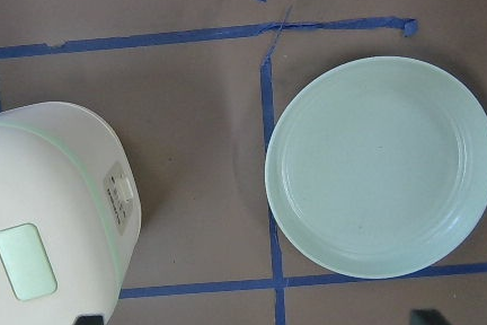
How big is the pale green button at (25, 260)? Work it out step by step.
Actual size: about 4.4 cm
Opposite edges: (13, 227), (38, 297)
Size in the image = sqrt((38 - 13)^2 + (297 - 227)^2) = 74 px
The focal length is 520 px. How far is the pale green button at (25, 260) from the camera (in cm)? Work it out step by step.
Distance from the camera = focal length * actual size / size in the image = 520 * 4.4 / 74 = 30.9 cm
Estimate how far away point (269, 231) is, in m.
0.491
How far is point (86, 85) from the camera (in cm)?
46.5
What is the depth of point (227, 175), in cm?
48.1
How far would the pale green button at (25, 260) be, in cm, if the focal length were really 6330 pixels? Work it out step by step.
Distance from the camera = focal length * actual size / size in the image = 6330 * 4.4 / 74 = 376.4 cm
